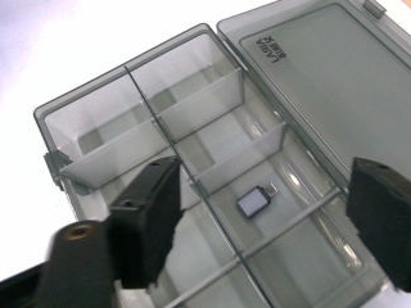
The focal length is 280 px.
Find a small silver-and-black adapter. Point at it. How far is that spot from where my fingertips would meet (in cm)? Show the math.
Where the fingertips would meet: at (259, 170), depth ≈ 11.2 cm
Small silver-and-black adapter: at (254, 200), depth ≈ 18.2 cm
Forward = object depth - fingertip depth = 18.2 - 11.2 = 7.0 cm
Right of the fingertips ≈ 0.3 cm
Down from the fingertips ≈ 2.4 cm
Distance = √(forward² + right² + down²) = √(7.0² + 0.3² + 2.4²) = 7.4 cm
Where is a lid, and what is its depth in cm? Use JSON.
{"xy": [378, 104], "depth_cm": 20.7}
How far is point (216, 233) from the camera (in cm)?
18.2
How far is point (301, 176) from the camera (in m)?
0.192
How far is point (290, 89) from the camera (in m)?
0.209
